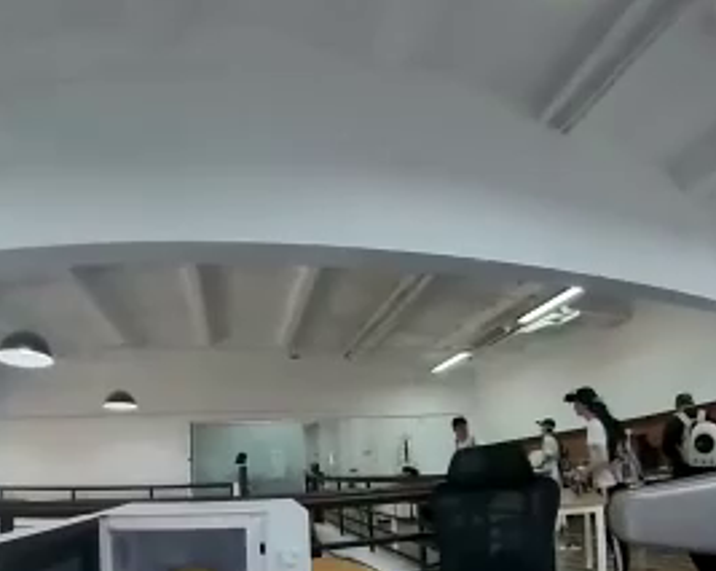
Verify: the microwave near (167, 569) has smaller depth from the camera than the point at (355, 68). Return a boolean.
True
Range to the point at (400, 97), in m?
Around 2.620 m.
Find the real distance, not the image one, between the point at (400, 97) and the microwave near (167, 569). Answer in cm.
~275.9 cm
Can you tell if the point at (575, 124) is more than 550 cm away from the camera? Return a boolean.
False
